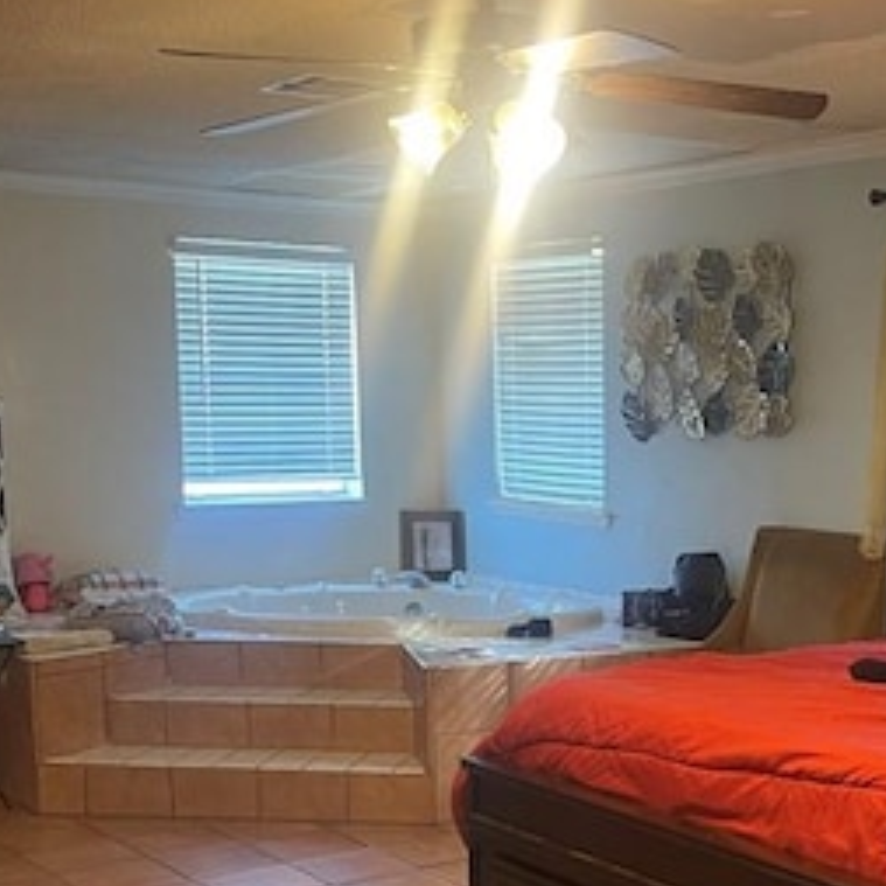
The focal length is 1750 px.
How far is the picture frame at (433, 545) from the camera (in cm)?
760.5
